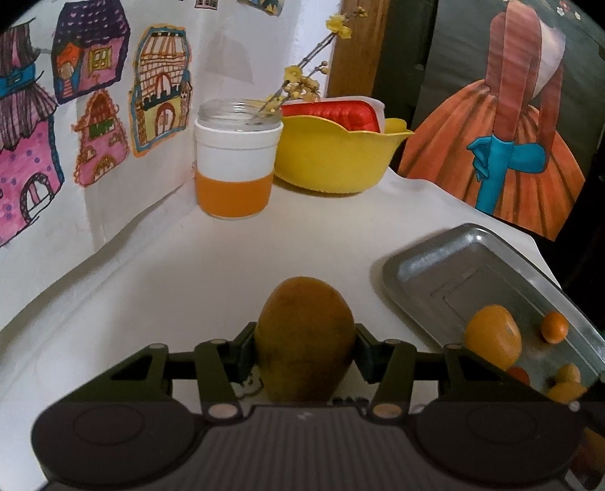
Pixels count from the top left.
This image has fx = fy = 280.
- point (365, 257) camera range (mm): 257
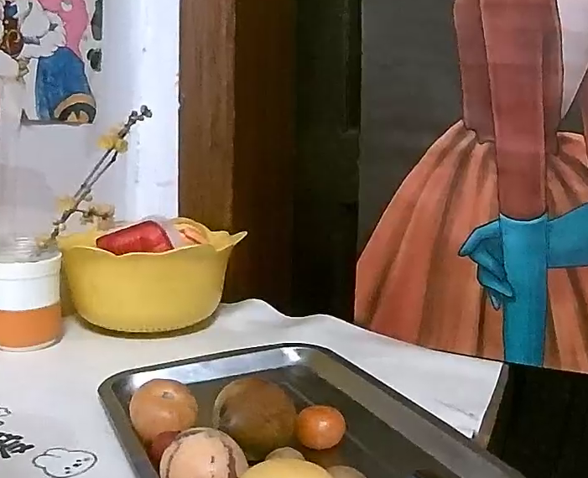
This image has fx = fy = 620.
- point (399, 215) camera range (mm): 939
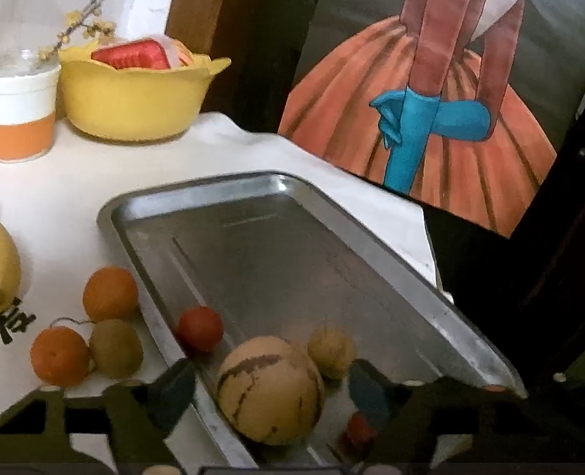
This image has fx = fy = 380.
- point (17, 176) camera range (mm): 281
